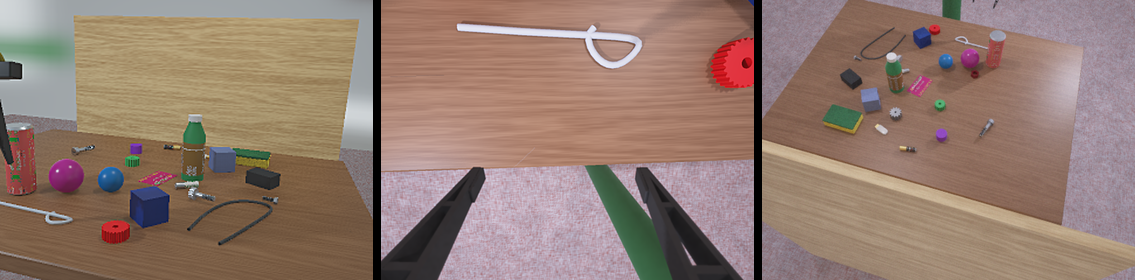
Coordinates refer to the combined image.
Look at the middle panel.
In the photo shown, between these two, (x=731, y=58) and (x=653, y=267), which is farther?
(x=653, y=267)

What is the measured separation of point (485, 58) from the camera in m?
0.213

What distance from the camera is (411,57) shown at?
0.208m

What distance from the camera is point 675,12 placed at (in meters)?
0.218

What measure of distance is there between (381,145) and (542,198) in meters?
0.997

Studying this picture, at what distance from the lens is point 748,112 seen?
0.241 meters

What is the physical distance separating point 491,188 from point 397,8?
1.030 meters

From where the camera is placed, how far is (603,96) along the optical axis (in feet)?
0.747

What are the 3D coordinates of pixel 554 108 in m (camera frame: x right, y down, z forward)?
(-0.012, -0.029, 0.226)

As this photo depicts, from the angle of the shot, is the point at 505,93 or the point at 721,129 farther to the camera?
the point at 721,129

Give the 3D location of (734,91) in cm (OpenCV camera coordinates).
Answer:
(15.9, -4.6, 23.6)

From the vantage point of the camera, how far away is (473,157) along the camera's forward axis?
0.752ft

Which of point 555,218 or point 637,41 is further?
point 555,218

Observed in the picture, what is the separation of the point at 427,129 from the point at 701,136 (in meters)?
0.258

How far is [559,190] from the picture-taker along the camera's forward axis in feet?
3.862

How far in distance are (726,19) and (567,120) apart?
0.170m

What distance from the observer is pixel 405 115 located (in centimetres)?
21.7
